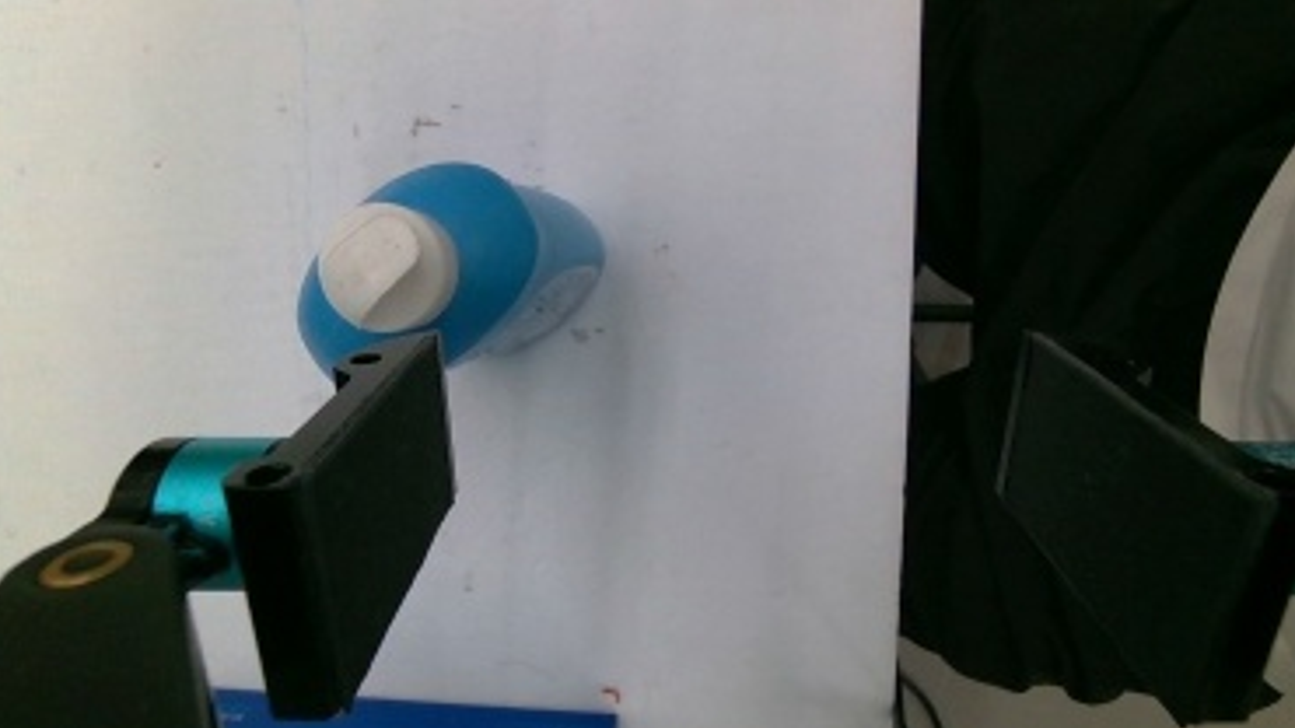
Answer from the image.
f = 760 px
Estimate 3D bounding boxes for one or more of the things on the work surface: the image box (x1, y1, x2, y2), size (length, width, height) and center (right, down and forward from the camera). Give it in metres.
1. blue bottle: [298, 164, 606, 371], [0.075, 0.052, 0.194], [-0.055, -0.030, 0.286] m

